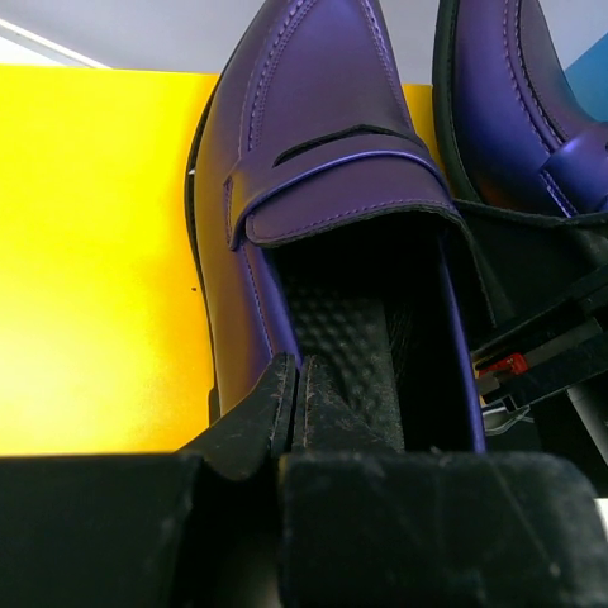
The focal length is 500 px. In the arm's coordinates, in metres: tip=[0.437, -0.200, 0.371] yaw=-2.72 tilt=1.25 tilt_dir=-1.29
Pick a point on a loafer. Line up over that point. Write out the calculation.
Loafer: pixel (324, 222)
Going straight down, the gripper lands at: (241, 402)
Error right in the picture ≈ 0.002 m
Error up in the picture ≈ 0.041 m
Picture right, in the arm's axes = (cos(yaw), sin(yaw)) = (cos(-2.72), sin(-2.72)) = (-0.912, -0.409)
Picture up, in the arm's axes = (-sin(yaw), cos(yaw)) = (0.409, -0.912)
Move = error right · picture right + error up · picture up = 0.002 · (-0.912, -0.409) + 0.041 · (0.409, -0.912) = (0.015, -0.038) m
New position = tip + move = (0.437, -0.200) + (0.015, -0.038) = (0.452, -0.238) m
Length of the move = √(0.015² + (-0.038)²) = 0.041 m
Lined up before moving (within 0.02 m)? 0.041 ≥ 0.02, so no
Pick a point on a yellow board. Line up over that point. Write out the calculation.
Yellow board: pixel (60, 329)
Going straight down, the gripper lands at: (241, 402)
Error right in the picture ≈ -0.077 m
Error up in the picture ≈ 0.027 m
Picture right, in the arm's axes = (cos(yaw), sin(yaw)) = (cos(-2.72), sin(-2.72)) = (-0.912, -0.409)
Picture up, in the arm's axes = (-sin(yaw), cos(yaw)) = (0.409, -0.912)
Move = error right · picture right + error up · picture up = -0.077 · (-0.912, -0.409) + 0.027 · (0.409, -0.912) = (0.081, 0.007) m
New position = tip + move = (0.437, -0.200) + (0.081, 0.007) = (0.518, -0.193) m
Length of the move = √(0.081² + 0.007²) = 0.081 m
Lined up before moving (within 0.02 m)? 0.081 ≥ 0.02, so no
